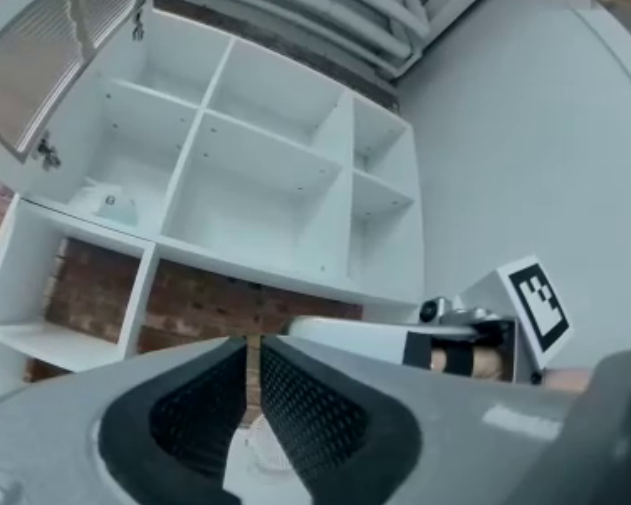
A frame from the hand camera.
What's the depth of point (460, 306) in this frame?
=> 18.3 cm.
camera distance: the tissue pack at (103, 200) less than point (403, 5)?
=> Yes.
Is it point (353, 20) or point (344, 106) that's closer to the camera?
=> Point (344, 106).
